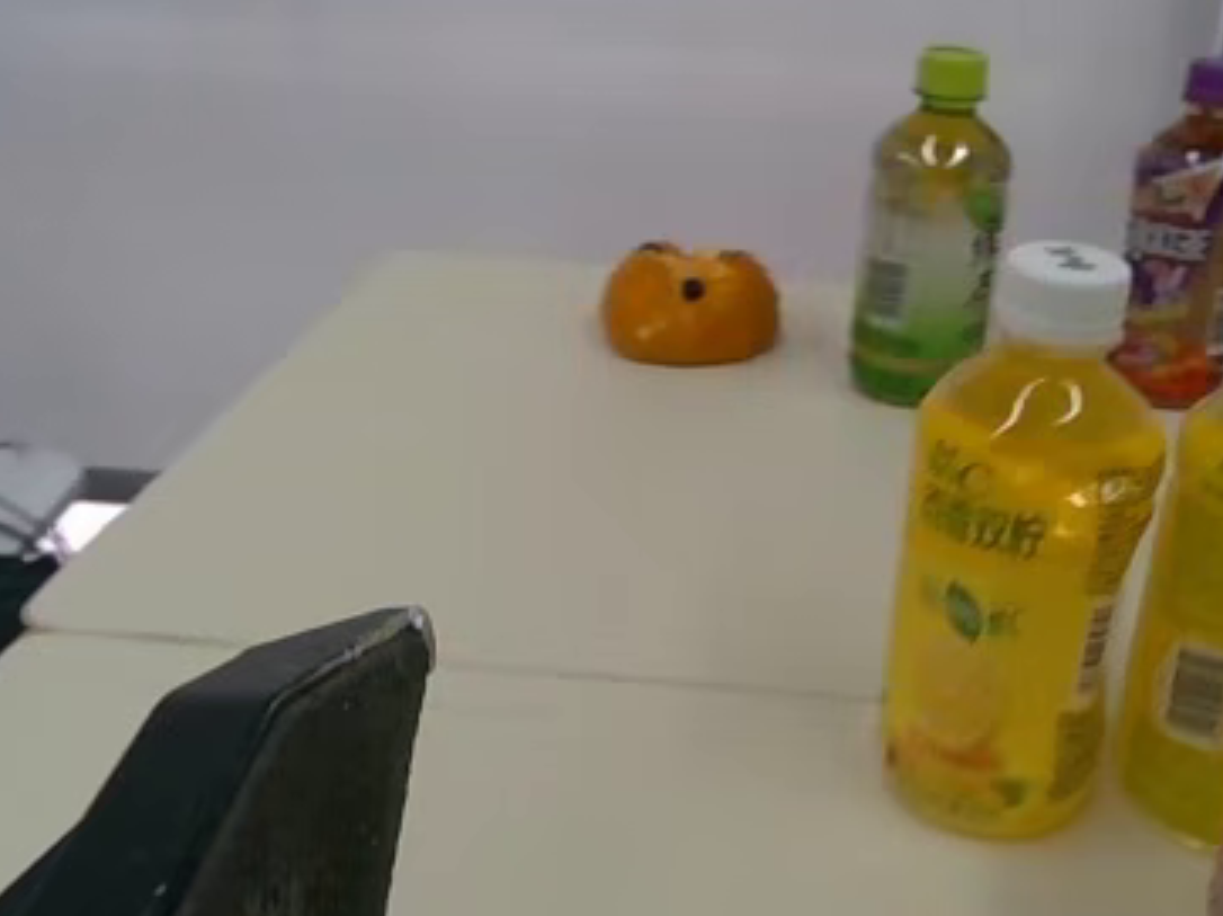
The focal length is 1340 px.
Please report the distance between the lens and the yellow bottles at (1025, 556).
31.2cm from the camera.
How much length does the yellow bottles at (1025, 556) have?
It comes to about 15.5cm.
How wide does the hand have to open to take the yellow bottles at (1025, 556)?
Around 5.6cm across.
